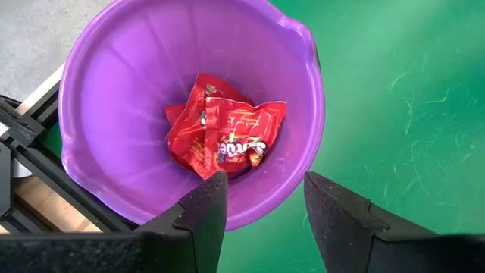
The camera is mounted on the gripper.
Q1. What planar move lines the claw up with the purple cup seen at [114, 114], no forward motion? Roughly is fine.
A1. The alignment correction needed for the purple cup seen at [114, 114] in the end effector's frame is 4 inches left and 0 inches up.

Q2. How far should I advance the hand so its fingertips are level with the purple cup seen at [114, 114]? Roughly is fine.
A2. The remaining forward travel before the fingers are even with the purple cup seen at [114, 114] is 3 inches.

